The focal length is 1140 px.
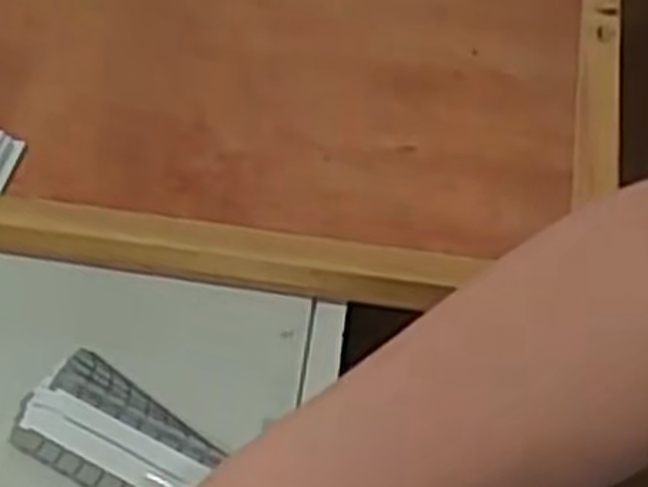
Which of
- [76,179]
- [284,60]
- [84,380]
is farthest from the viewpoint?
[284,60]

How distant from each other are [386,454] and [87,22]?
406 millimetres

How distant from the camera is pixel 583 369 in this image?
1.230 feet

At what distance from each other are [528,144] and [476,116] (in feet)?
0.115

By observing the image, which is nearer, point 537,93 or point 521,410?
point 521,410

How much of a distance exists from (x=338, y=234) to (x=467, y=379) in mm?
186

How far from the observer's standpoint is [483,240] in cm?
56.3

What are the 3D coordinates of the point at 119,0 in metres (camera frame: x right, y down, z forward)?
(-0.125, -0.148, 0.687)

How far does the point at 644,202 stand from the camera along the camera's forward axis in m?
0.415

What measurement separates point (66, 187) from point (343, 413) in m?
0.257

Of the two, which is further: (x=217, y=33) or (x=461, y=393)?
(x=217, y=33)

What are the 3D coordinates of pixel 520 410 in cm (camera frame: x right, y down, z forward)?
(6.1, 5.2, 36.4)

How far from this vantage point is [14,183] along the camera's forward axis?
1.915 ft

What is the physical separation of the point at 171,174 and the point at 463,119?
157mm

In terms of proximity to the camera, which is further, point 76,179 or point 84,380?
point 76,179

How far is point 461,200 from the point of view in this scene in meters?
0.578

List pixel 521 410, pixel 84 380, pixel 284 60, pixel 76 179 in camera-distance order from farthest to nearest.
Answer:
1. pixel 284 60
2. pixel 76 179
3. pixel 84 380
4. pixel 521 410

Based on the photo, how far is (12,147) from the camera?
0.591 m

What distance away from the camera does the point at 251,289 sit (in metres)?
0.542

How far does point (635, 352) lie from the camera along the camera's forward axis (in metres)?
0.381

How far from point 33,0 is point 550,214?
337mm

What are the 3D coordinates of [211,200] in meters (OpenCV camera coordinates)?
(-0.057, -0.022, 0.578)

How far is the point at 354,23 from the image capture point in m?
0.668
